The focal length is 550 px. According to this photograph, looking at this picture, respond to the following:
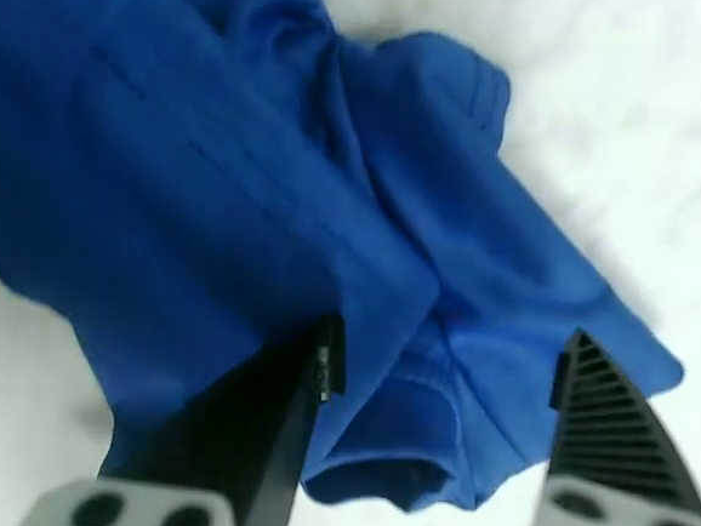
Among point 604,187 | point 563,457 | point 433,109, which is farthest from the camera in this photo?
point 604,187

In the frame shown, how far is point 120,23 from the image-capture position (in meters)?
0.113

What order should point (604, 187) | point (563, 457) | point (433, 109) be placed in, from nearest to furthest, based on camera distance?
point (563, 457), point (433, 109), point (604, 187)

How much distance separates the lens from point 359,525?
0.193 meters

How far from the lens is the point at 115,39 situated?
0.114 m

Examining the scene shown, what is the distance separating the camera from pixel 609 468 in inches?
3.25

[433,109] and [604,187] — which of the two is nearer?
[433,109]

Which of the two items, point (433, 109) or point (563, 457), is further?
point (433, 109)

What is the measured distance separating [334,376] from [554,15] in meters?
0.098

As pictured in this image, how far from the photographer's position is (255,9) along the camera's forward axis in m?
0.119

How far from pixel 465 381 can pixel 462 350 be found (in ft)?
0.034

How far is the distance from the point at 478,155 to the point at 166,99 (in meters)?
0.068

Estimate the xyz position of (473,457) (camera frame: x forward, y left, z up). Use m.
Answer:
(0.161, -0.036, -0.057)

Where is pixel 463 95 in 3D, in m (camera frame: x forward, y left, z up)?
(0.120, -0.025, 0.037)

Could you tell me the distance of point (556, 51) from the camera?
0.126m

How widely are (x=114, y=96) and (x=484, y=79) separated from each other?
80 mm

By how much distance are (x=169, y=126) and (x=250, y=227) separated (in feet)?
0.089

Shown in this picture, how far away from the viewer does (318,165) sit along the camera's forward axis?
124 mm

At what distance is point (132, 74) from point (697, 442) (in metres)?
0.189

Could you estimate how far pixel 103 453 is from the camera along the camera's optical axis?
187mm

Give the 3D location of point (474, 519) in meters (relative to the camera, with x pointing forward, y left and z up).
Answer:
(0.188, -0.043, -0.088)

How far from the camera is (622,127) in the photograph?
0.431 feet

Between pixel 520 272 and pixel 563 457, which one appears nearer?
pixel 563 457
